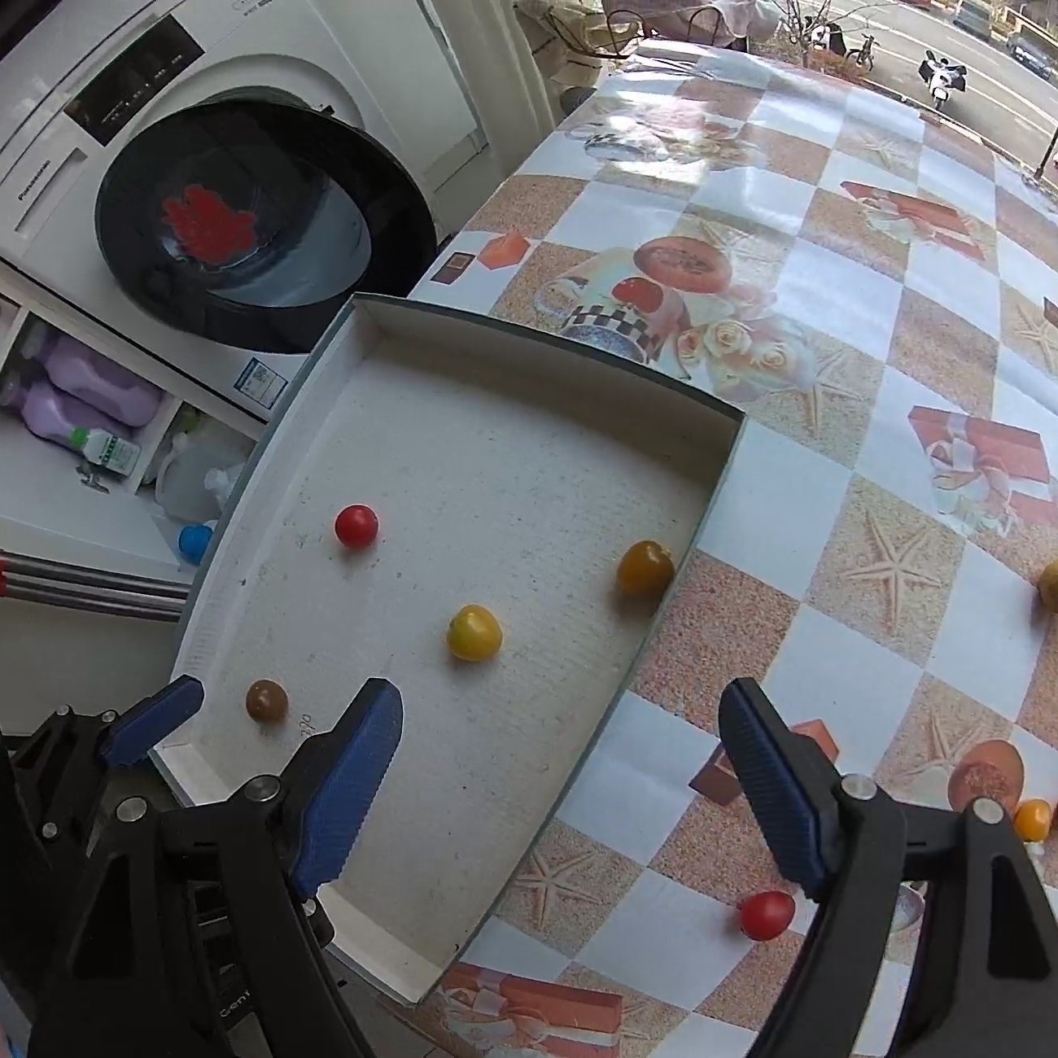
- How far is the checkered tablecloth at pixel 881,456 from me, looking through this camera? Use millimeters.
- 186 mm
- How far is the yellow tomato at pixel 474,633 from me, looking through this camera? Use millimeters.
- 188 mm
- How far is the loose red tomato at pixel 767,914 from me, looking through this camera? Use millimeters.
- 147 mm
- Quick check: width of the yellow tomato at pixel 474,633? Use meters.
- 0.022 m
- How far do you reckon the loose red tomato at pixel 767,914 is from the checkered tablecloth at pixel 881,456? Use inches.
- 7.8 in
